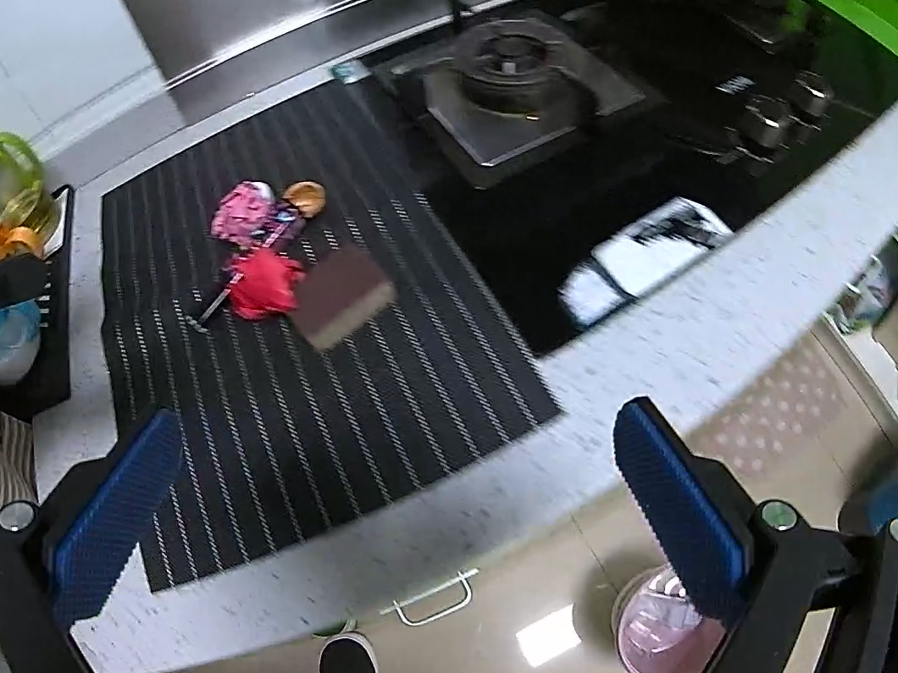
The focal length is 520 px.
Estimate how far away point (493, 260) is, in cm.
37.9
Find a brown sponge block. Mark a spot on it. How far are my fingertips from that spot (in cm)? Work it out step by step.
Where the fingertips would meet: at (399, 403), depth: about 12.9 cm
Brown sponge block: at (343, 290), depth: about 36.1 cm
Ahead = object depth - fingertip depth = 36.1 - 12.9 = 23.2 cm
Right of the fingertips: about -3.7 cm
Down from the fingertips: about -1.5 cm
Total distance = sqrt(ahead^2 + right^2 + down^2) = sqrt(23.2^2 + (-3.7)^2 + (-1.5)^2) = 23.5 cm
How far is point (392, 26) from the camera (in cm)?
59.6
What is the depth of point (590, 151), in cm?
41.7
